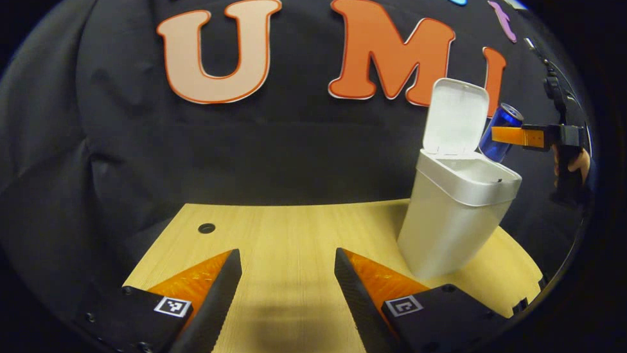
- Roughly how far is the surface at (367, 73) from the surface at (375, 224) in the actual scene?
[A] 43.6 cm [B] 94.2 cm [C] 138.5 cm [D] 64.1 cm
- A
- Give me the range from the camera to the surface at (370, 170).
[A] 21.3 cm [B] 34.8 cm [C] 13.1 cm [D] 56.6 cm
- D
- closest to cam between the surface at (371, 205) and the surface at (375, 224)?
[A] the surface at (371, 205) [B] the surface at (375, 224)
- B
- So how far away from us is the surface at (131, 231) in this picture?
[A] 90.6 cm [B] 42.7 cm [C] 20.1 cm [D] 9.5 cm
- B
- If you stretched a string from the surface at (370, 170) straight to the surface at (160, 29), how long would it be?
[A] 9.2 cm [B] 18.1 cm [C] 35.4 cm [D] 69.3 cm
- D
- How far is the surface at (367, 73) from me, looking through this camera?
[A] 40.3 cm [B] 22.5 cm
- A
